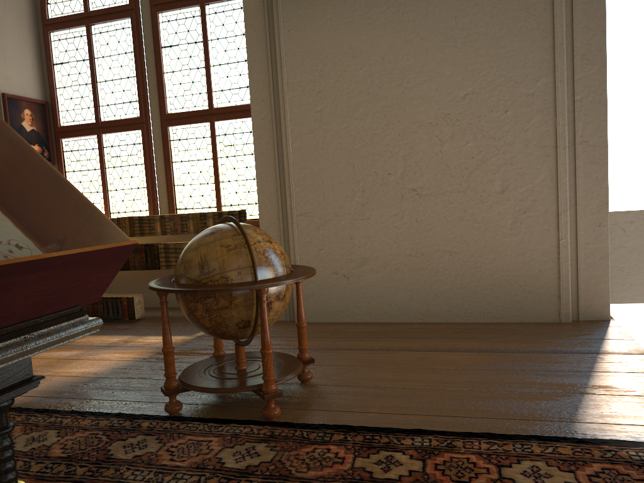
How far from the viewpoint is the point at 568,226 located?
602cm

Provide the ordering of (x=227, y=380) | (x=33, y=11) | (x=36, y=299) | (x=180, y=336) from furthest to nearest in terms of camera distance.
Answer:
(x=33, y=11) > (x=180, y=336) > (x=227, y=380) > (x=36, y=299)

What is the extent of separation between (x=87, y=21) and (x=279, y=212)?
14.6 ft

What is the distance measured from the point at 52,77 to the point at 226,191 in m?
3.40

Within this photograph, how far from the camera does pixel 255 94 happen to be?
22.7ft

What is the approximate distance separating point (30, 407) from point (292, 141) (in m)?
3.99

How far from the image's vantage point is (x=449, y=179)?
6.31 meters

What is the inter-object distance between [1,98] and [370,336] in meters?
6.31

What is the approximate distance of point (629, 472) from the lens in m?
2.87

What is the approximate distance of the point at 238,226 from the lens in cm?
411

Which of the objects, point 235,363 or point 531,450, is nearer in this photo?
point 531,450

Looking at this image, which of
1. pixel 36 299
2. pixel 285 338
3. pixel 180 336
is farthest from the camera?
pixel 180 336

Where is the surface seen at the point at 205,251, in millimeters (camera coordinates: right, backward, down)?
(-828, -3977, -6)

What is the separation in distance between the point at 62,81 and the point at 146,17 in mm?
1734

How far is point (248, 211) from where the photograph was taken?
26.6ft

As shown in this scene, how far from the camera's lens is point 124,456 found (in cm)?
344

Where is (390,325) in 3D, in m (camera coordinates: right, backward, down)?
(0.80, -6.51, 0.85)

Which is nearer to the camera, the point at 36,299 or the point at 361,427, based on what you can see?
the point at 36,299

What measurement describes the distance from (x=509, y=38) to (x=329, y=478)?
5.00 meters

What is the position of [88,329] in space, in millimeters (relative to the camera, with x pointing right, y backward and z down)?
(-749, -1793, 246)

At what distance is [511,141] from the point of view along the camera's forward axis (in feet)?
19.9

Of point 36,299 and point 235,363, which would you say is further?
point 235,363

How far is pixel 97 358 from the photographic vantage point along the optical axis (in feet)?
19.3
